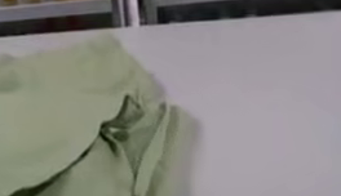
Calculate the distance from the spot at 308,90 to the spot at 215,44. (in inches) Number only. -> 6.2
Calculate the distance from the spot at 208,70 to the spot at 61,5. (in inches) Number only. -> 30.7
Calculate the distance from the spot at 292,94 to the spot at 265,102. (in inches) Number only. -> 1.1
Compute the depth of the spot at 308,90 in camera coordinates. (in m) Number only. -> 0.428
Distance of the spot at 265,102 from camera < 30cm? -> no
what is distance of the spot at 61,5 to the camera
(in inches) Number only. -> 45.6
